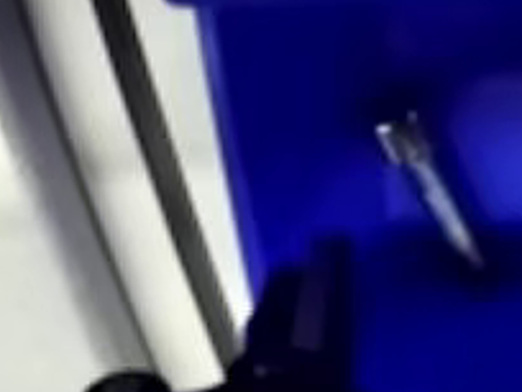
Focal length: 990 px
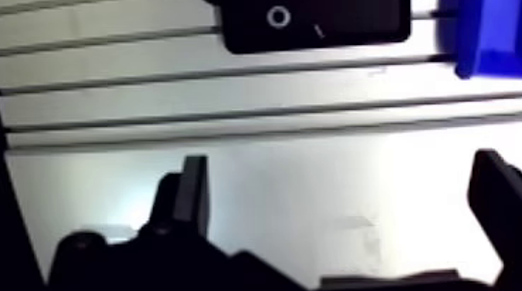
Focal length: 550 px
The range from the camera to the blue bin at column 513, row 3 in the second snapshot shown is twenty-two inches.
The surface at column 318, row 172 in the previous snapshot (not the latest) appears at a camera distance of eight inches.
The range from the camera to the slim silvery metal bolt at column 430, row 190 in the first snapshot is eight inches.
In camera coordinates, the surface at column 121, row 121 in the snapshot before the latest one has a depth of nine inches.
